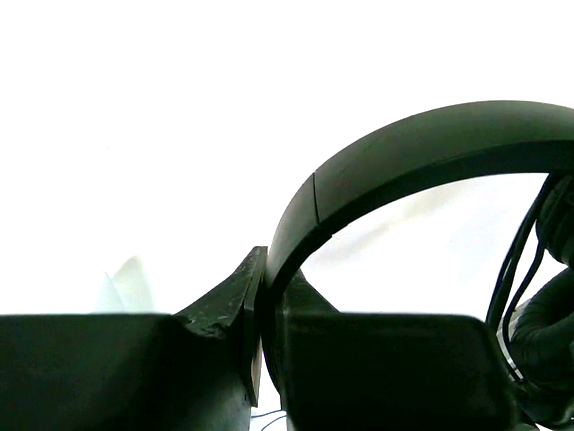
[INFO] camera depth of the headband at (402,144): 7.9 centimeters.
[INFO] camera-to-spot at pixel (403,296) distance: 28.6 centimeters.
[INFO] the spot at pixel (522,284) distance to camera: 28.6 centimeters.
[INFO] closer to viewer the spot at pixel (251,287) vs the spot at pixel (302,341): The spot at pixel (302,341).
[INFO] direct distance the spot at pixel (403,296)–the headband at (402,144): 23.3 centimeters.
